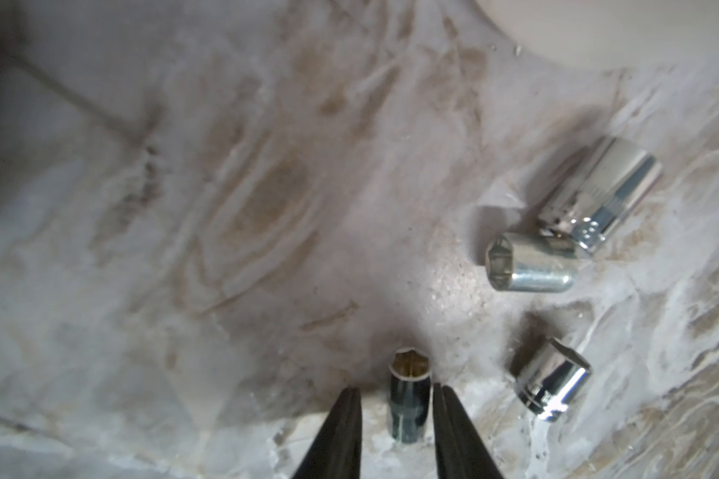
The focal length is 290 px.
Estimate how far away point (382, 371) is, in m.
0.097
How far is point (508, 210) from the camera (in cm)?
8.5
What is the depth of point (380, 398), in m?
0.101
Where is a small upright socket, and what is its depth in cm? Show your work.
Location: (408, 398)
Endpoints: (389, 395), (430, 396)
Apparent size = sqrt((430 - 389)**2 + (396 - 395)**2) = 41 px
True size ~ 1.3 cm
Depth = focal length * true size / apparent size = 290 * 1.3 / 41 = 9.2 cm
